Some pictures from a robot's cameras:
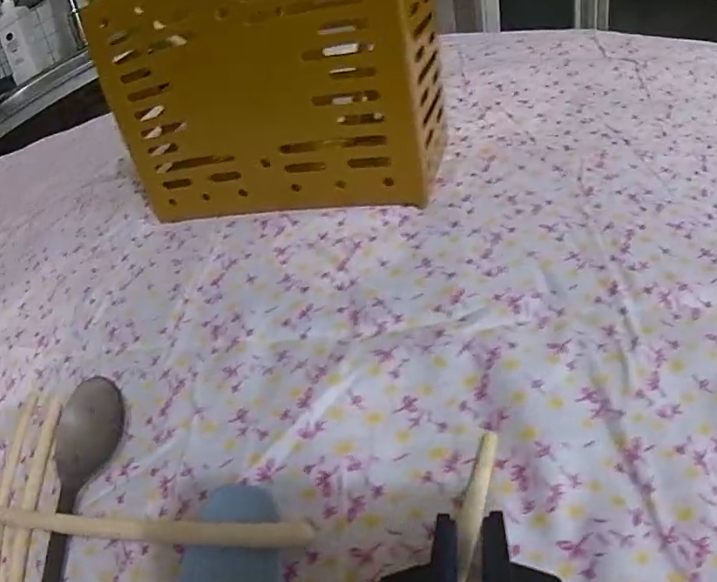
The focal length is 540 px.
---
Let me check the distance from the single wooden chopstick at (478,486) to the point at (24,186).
roughly 473 millimeters
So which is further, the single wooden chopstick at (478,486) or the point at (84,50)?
the point at (84,50)
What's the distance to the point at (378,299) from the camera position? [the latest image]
roughly 199 millimeters
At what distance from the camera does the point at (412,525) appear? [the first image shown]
roughly 133 millimeters
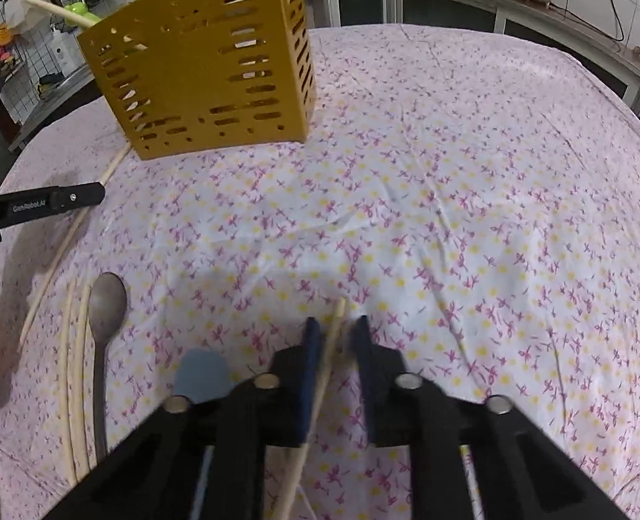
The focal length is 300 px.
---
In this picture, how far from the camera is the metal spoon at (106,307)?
roughly 140 millimeters
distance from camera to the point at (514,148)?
roughly 170 millimeters
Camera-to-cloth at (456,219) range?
roughly 147 millimeters
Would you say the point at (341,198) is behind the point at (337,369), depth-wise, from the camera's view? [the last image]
yes
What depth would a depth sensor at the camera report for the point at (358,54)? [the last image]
roughly 260 millimeters
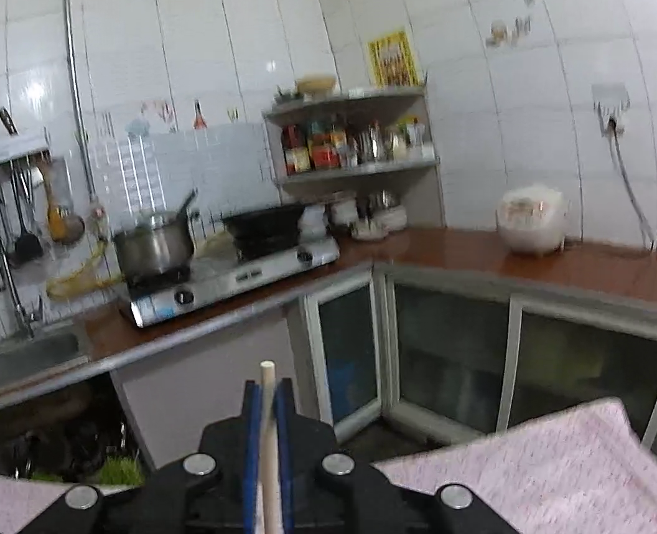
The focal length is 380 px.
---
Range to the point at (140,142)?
roughly 1319 millimeters
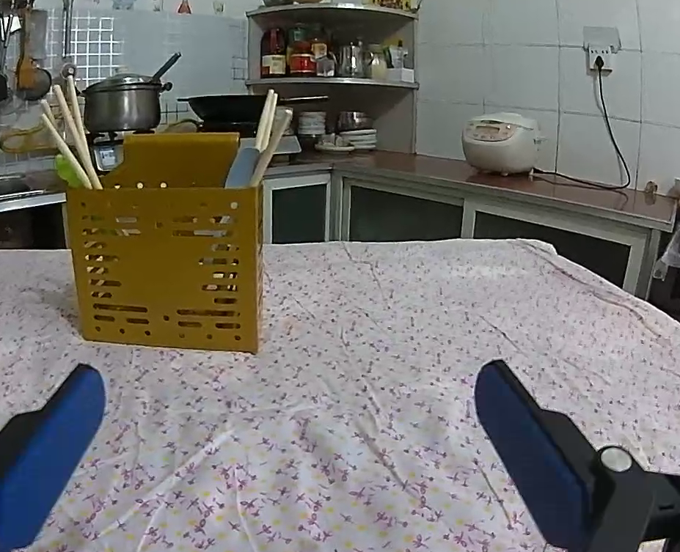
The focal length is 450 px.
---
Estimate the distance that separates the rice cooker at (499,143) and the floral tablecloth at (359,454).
roughly 1293 millimeters
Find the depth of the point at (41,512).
roughly 65 millimeters
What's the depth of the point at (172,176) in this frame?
roughly 375 millimeters
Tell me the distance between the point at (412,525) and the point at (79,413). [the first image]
roughly 132 millimeters
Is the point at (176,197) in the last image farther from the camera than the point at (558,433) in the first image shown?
yes
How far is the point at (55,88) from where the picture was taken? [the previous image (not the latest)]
roughly 1056 millimeters
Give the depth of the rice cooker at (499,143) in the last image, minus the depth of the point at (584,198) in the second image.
1186 millimeters
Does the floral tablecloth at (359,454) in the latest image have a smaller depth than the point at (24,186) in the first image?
yes
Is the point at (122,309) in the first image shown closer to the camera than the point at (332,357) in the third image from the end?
no
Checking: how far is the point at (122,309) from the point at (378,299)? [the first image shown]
roughly 124 millimeters
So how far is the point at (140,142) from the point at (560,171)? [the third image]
roughly 1632 millimeters
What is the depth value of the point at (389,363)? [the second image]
roughly 89 millimeters
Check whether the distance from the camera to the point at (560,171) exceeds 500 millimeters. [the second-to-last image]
yes
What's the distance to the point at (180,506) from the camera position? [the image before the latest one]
roughly 60 millimeters
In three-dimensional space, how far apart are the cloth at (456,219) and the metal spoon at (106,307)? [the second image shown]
roughly 205 millimeters
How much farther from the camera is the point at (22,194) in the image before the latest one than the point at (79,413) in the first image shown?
800 millimeters
